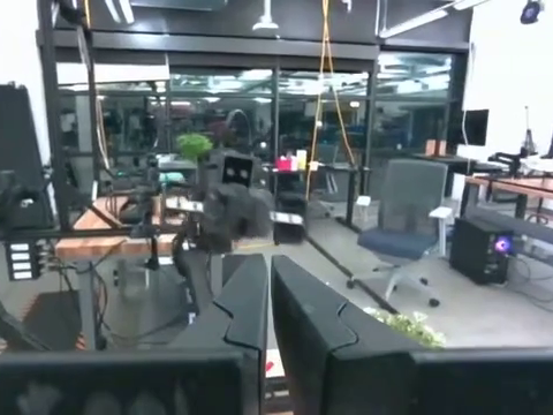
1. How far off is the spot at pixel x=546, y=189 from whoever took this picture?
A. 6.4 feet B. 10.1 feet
B.
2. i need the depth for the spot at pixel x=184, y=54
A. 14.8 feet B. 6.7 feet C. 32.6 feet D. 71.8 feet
A.
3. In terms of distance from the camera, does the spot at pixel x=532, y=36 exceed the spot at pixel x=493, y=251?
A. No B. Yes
B.
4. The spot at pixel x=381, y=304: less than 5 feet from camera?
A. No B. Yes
A.
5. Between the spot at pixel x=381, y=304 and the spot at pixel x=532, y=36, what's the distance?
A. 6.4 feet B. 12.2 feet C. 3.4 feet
B.
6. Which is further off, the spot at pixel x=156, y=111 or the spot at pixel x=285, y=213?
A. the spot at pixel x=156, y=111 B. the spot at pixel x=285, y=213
A.
